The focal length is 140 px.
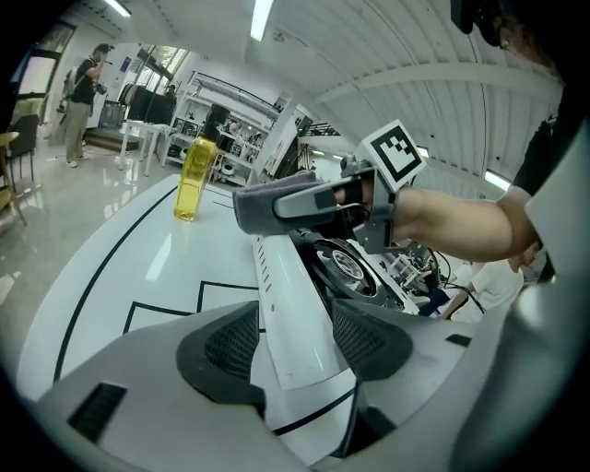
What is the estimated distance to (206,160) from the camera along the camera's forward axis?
0.614 ft

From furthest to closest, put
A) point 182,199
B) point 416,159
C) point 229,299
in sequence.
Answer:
point 182,199 → point 229,299 → point 416,159

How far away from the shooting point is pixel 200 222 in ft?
0.822

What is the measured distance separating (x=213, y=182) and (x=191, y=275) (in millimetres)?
3108

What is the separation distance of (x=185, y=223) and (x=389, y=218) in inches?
13.04

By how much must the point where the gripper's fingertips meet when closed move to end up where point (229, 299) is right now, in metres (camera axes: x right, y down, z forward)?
(-0.095, 0.031, 0.054)

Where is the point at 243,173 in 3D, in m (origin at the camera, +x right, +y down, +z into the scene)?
(-1.449, -1.744, 3.616)

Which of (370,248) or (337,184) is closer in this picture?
(337,184)

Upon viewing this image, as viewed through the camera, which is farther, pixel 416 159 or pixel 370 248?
pixel 370 248

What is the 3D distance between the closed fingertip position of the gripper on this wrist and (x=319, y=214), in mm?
103

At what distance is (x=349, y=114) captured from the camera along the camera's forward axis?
277.3 cm

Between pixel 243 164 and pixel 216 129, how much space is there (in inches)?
122.90

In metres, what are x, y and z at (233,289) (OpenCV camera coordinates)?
(-0.086, 0.077, 0.179)

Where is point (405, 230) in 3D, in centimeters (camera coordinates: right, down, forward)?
(15.0, -0.6, 16.1)

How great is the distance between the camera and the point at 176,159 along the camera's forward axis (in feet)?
7.023

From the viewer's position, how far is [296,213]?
16.0 centimetres

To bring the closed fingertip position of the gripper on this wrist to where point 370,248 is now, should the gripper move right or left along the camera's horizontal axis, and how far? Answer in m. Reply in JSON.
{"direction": "right", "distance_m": 0.093}

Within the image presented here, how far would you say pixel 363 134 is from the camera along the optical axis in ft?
10.870

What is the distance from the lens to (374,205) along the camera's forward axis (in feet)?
0.466

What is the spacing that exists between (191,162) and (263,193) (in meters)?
0.147

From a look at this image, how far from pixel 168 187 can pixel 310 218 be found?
1.221ft

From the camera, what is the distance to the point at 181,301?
12.5 cm

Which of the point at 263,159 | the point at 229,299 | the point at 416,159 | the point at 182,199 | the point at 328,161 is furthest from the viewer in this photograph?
the point at 328,161

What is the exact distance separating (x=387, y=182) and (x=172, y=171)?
328.5cm

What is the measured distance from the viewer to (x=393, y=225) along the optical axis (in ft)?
0.526

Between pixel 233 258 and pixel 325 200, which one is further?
pixel 233 258

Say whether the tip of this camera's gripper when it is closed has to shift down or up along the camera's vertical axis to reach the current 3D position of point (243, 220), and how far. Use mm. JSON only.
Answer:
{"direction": "up", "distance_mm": 71}
